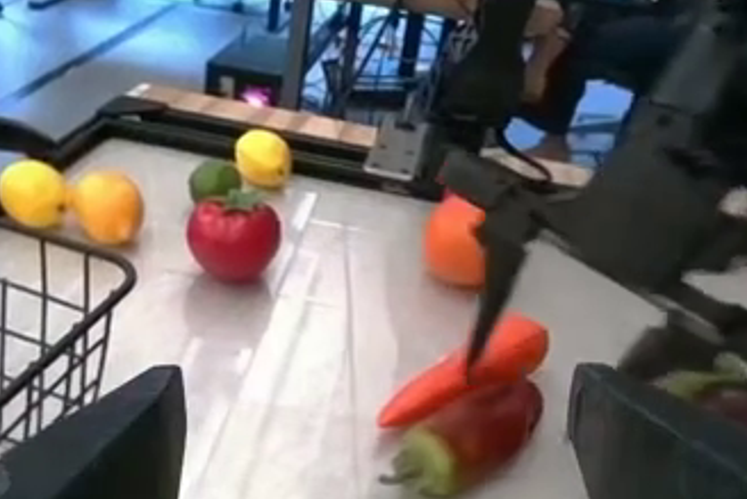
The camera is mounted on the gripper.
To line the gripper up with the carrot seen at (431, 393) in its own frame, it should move 6.2 cm right and 16.6 cm down.
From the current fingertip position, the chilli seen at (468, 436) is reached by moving 7.7 cm right, 17.1 cm down and 26.1 cm forward.
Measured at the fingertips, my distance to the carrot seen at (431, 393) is 34.9 cm.
